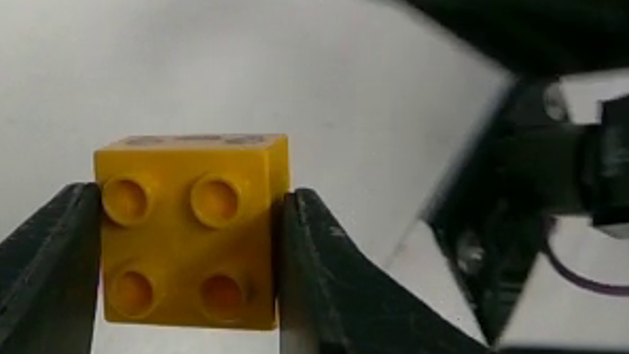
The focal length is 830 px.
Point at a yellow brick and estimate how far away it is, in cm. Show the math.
Location: (191, 229)
Edge pixels: (190, 136), (195, 327)
Size in the image = sqrt((195 - 190)**2 + (327 - 136)**2) = 191 px
True size ~ 3.2 cm
Depth = focal length * true size / size in the image = 830 * 3.2 / 191 = 13.9 cm
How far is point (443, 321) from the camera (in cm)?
8.8
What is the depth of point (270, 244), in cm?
13.8
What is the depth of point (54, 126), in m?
0.34
